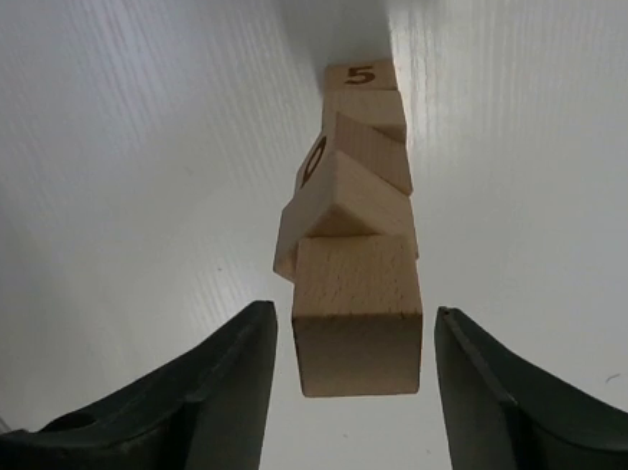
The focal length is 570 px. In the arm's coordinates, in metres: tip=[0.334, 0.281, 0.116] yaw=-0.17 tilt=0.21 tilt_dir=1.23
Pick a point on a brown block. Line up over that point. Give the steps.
Brown block: pixel (342, 200)
Going straight down, the gripper lands at: (350, 317)
Error right in the image ≈ -0.001 m
Error up in the image ≈ 0.025 m
Image right, in the arm's axes = (cos(yaw), sin(yaw)) = (cos(-0.17), sin(-0.17)) = (0.986, -0.169)
Image up, in the arm's axes = (-sin(yaw), cos(yaw)) = (0.169, 0.986)
Move = error right × image right + error up × image up = -0.001 × (0.986, -0.169) + 0.025 × (0.169, 0.986) = (0.003, 0.025) m
New position = tip + move = (0.334, 0.281) + (0.003, 0.025) = (0.337, 0.306) m
Distance to move = √(0.003² + 0.025²) = 0.025 m
Already lined up (within 0.02 m)? 0.025 ≥ 0.02, so no
